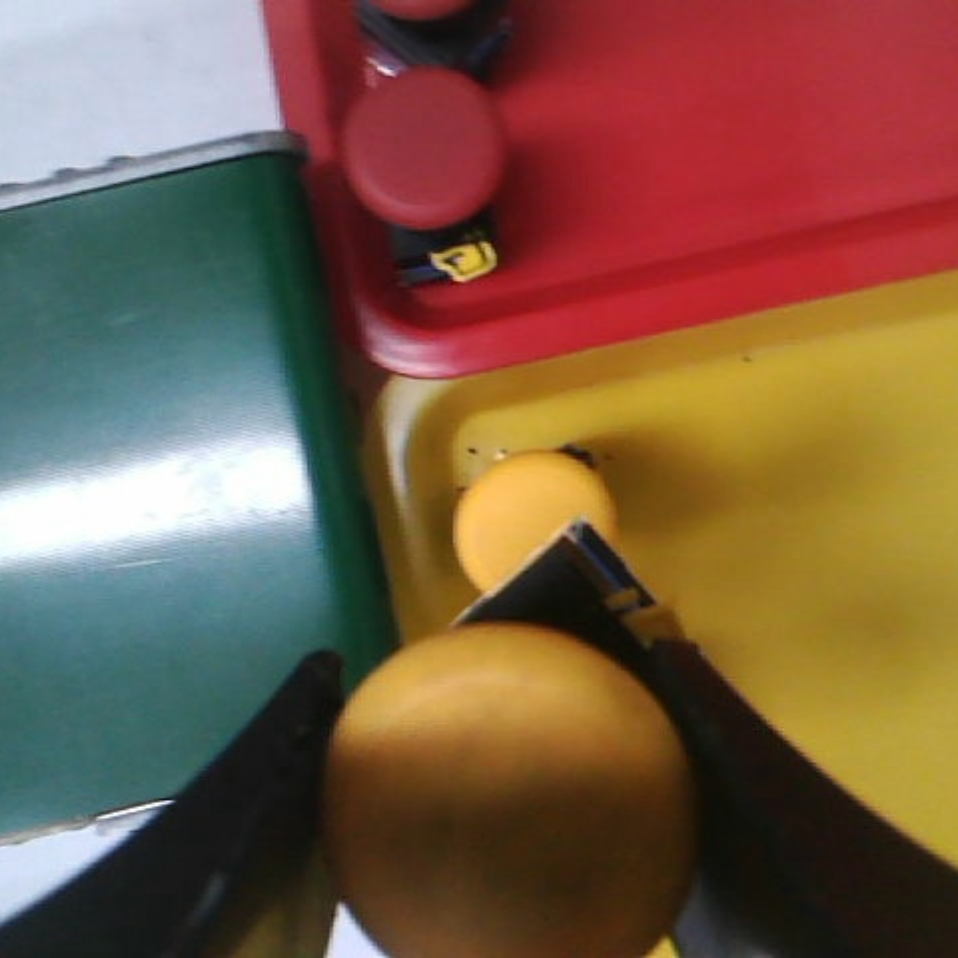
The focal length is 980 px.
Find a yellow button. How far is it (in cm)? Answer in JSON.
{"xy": [511, 785], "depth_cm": 8.8}
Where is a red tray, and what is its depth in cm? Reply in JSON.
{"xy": [757, 140], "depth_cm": 30.1}
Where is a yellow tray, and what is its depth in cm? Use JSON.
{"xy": [897, 601], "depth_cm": 30.5}
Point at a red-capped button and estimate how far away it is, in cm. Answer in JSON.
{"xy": [428, 150], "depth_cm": 22.9}
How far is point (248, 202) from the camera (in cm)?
23.8
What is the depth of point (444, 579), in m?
0.289
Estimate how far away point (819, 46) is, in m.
0.301
